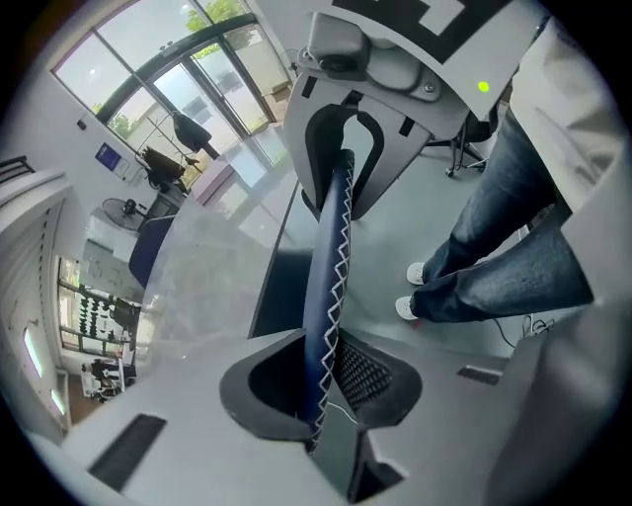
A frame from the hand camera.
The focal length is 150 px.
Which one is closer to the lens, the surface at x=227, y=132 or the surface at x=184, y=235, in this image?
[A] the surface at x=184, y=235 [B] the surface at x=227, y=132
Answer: [A]
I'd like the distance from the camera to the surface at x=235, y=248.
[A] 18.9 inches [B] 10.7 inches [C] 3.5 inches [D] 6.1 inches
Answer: [B]
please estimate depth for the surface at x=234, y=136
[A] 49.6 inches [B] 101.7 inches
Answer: [B]
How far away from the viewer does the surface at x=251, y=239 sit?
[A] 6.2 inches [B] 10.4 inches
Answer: [B]
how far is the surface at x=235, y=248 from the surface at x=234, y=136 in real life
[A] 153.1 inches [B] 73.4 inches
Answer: [A]
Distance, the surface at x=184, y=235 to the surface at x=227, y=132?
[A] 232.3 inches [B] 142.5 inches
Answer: [B]
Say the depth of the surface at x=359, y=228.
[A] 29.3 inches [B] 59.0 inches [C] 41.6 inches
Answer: [C]
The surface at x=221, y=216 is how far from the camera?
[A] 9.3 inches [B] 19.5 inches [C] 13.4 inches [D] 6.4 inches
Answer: [C]
